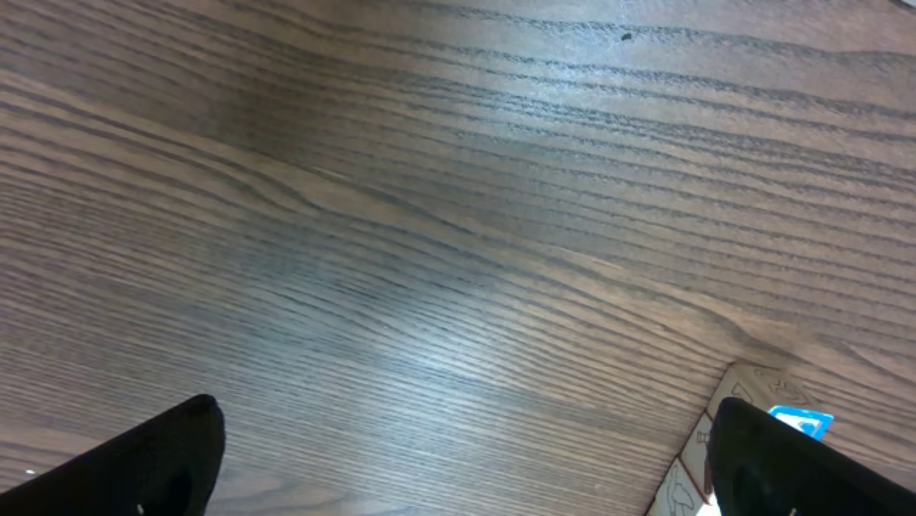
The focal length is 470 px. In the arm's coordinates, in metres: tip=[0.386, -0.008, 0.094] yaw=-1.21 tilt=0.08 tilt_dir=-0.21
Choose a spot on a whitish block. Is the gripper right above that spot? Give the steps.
Whitish block: at (765, 386)
Going straight down, the gripper lands at: (446, 247)
Error right in the image ≈ 0.140 m
Error up in the image ≈ -0.060 m
Image right, in the arm's axes = (cos(yaw), sin(yaw)) = (cos(-1.21), sin(-1.21)) = (0.353, -0.936)
Image up, in the arm's axes = (-sin(yaw), cos(yaw)) = (0.936, 0.353)
Move = error right × image right + error up × image up = 0.140 × (0.353, -0.936) + (-0.060) × (0.936, 0.353) = (-0.007, -0.152) m
Target = tip + move = (0.386, -0.008) + (-0.007, -0.152) = (0.379, -0.160) m
Length of the move = √((-0.007)² + (-0.152)²) = 0.152 m
Lined up (within 0.02 m)? 0.152 ≥ 0.02, so no
